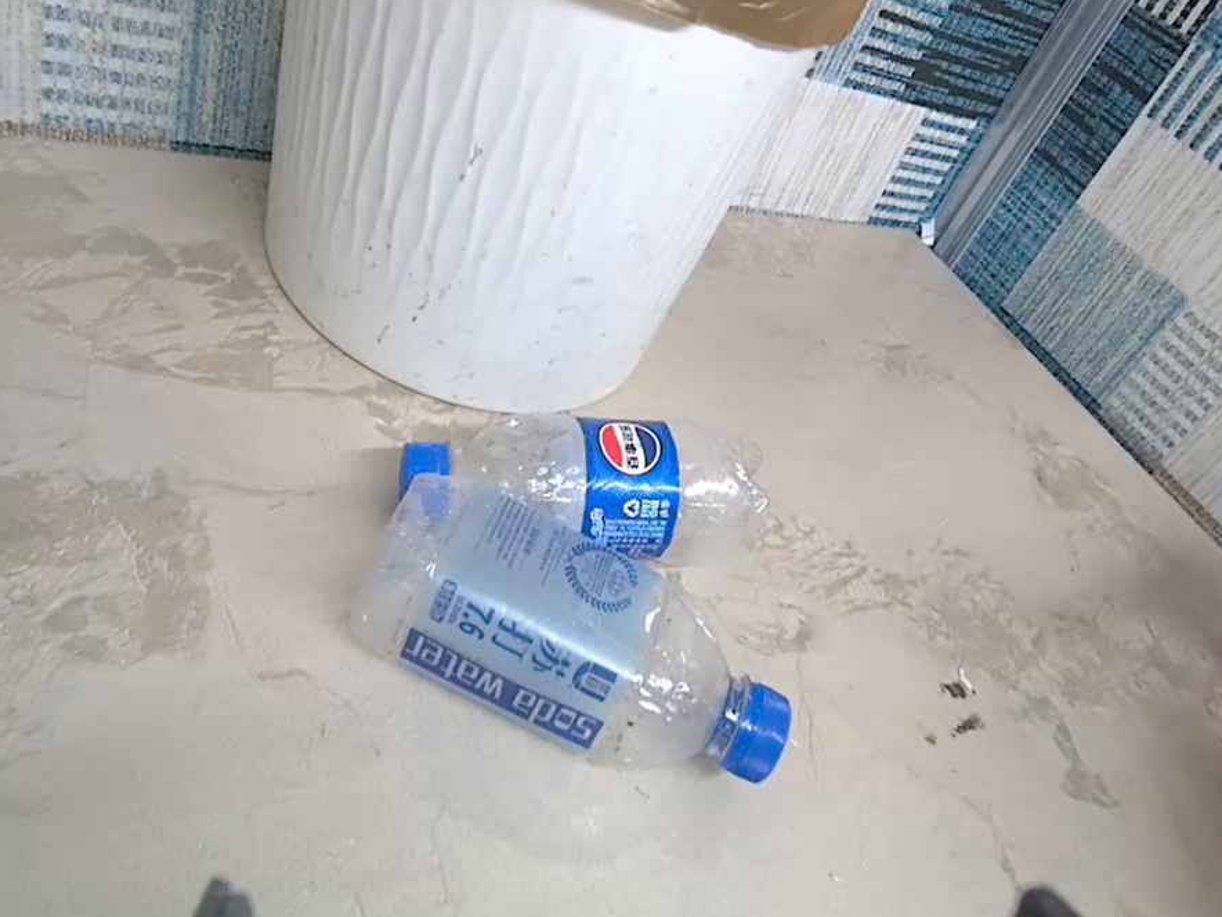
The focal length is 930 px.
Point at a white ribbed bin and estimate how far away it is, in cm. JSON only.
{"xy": [521, 136], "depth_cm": 36.2}
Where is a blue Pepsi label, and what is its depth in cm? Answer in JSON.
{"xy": [632, 505], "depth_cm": 38.2}
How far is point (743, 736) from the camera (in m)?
0.335
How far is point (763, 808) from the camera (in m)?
0.363
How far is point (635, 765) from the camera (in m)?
0.350
